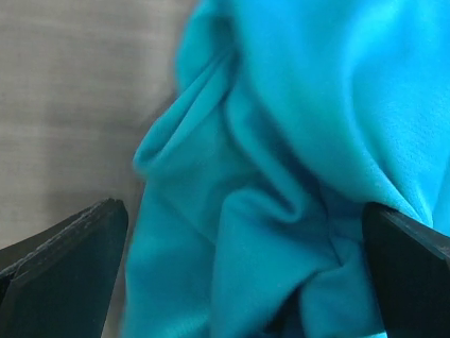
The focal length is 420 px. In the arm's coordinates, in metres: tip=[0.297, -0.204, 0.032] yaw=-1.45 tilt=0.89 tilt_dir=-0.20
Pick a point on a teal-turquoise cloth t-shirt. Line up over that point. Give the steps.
Teal-turquoise cloth t-shirt: at (358, 85)
Spot straight below the gripper: (243, 212)
Gap right in the picture: about 0.032 m
Gap up in the picture: about 0.045 m
Picture right, in the arm's axes = (cos(yaw), sin(yaw)) = (cos(-1.45), sin(-1.45)) = (0.121, -0.993)
Picture up, in the arm's axes = (-sin(yaw), cos(yaw)) = (0.993, 0.121)
Move = gap right * picture right + gap up * picture up = 0.032 * (0.121, -0.993) + 0.045 * (0.993, 0.121) = (0.049, -0.026) m
Goal = tip + move = (0.297, -0.204) + (0.049, -0.026) = (0.346, -0.230) m
Length of the move = sqrt(0.049^2 + (-0.026)^2) = 0.055 m
Already lined up (within 0.02 m)? 0.055 >= 0.02, so no
